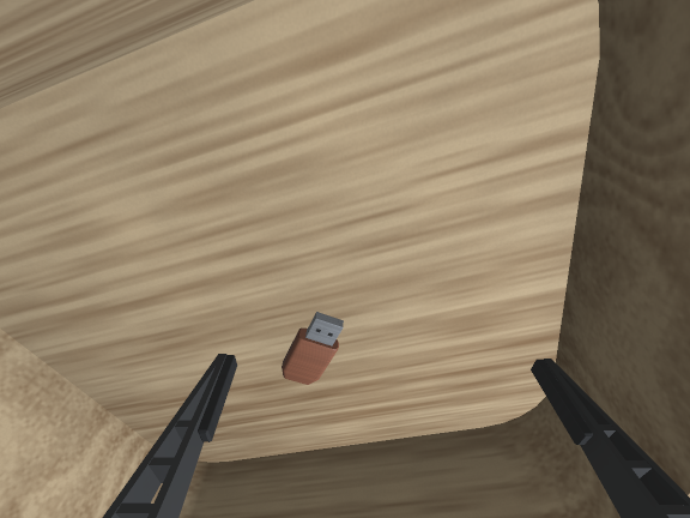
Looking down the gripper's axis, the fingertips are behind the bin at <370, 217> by 0.04 meters.
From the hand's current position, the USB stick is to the left.
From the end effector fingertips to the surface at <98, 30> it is 0.09 meters.
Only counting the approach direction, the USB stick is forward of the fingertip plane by 0.03 meters.
